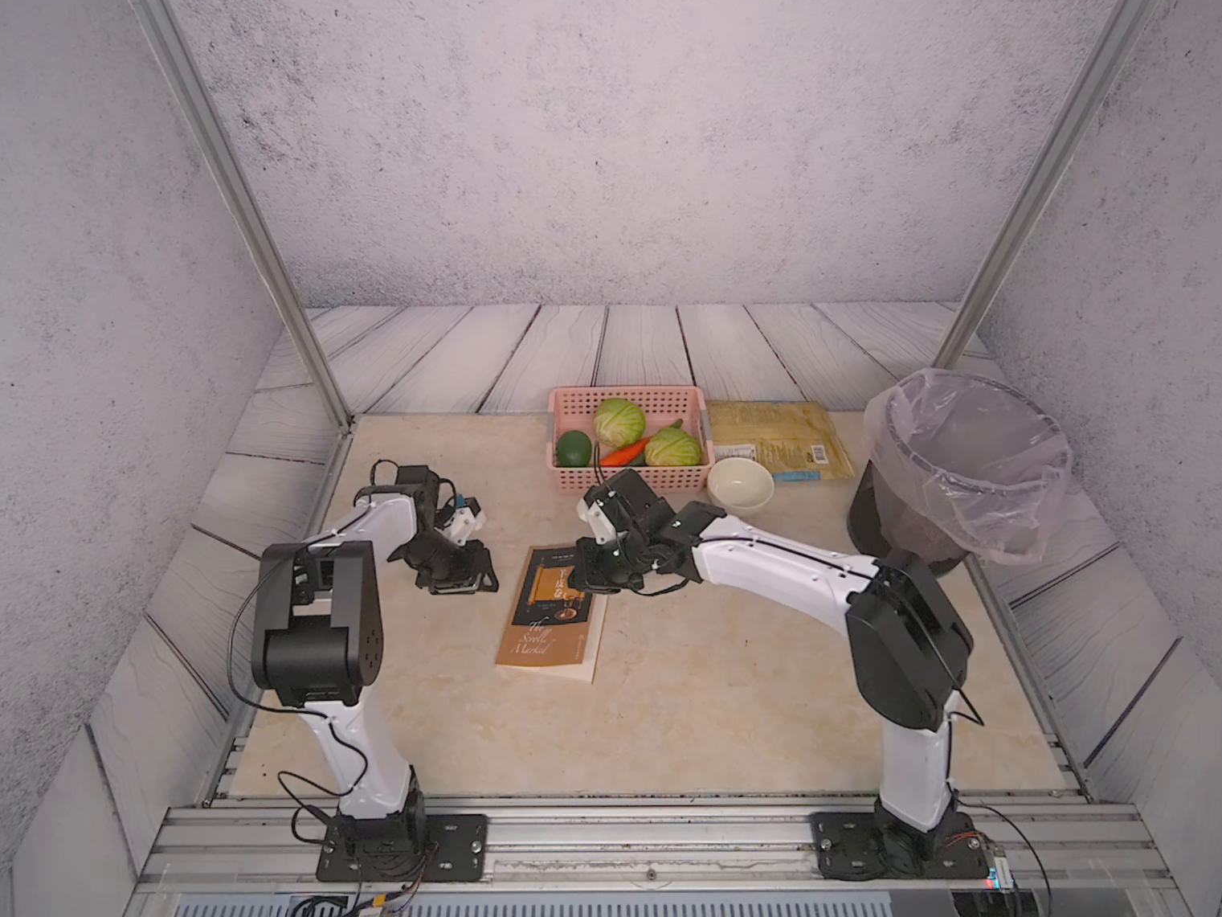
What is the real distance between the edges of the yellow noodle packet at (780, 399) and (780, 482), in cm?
19.9
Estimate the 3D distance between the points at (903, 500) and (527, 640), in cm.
58.3
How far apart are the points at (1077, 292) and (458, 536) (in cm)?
94.7
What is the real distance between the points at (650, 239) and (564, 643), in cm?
64.7
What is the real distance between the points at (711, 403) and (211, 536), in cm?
89.0
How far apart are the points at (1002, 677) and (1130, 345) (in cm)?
48.8
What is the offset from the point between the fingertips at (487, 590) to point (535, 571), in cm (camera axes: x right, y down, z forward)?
7.2, -2.3, 3.8
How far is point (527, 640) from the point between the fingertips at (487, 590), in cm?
10.4
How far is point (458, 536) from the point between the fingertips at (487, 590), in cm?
11.5
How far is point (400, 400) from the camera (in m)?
1.25
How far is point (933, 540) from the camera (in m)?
0.89
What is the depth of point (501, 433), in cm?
122.1
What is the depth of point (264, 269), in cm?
98.2
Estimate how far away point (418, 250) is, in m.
1.00
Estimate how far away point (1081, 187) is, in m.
0.85
